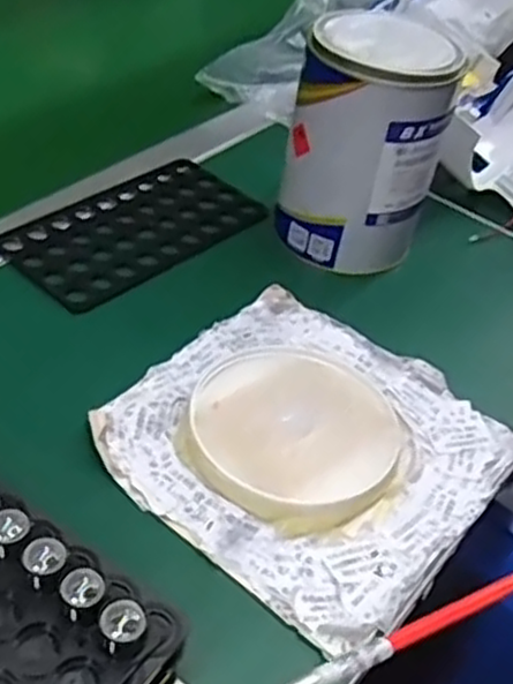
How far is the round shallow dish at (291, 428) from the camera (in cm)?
46.5
